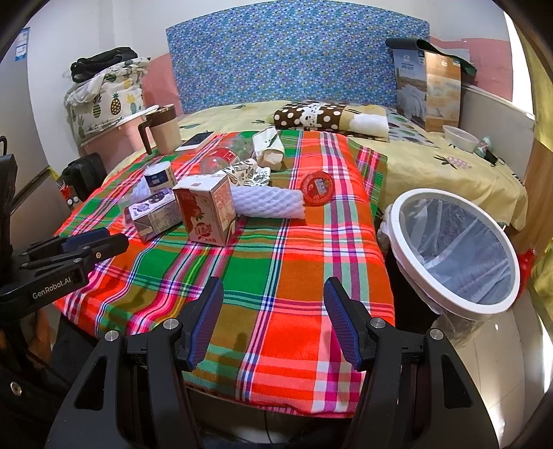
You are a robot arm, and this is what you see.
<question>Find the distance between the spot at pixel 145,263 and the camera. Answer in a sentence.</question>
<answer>The range from the camera to the spot at pixel 145,263 is 21.6 centimeters.</answer>
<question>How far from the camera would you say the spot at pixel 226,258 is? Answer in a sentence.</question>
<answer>The camera sees the spot at pixel 226,258 at a depth of 21.4 centimeters.</answer>
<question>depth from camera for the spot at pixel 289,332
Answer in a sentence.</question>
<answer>In camera coordinates, the spot at pixel 289,332 has a depth of 14.9 centimeters.</answer>
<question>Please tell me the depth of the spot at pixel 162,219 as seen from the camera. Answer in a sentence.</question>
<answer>The spot at pixel 162,219 sits 24.7 centimeters from the camera.</answer>
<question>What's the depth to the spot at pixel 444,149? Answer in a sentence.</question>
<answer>The photo places the spot at pixel 444,149 at a depth of 65.8 centimeters.</answer>
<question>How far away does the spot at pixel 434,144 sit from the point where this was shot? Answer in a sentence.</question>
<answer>From the lens, the spot at pixel 434,144 is about 70.5 centimeters away.</answer>
